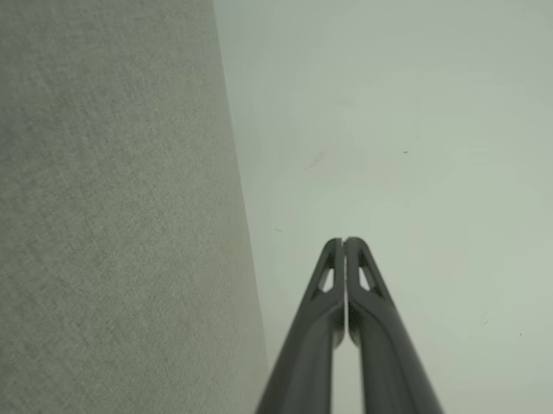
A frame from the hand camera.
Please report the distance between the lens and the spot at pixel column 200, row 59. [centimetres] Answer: 28.7 cm
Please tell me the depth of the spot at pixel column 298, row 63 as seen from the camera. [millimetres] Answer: 523 mm
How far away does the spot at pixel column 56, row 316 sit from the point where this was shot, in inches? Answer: 6.3 in
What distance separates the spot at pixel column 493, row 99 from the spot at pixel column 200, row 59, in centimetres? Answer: 46.0 cm
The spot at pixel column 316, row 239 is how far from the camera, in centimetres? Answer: 69.7 cm
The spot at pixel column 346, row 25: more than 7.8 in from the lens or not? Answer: Yes
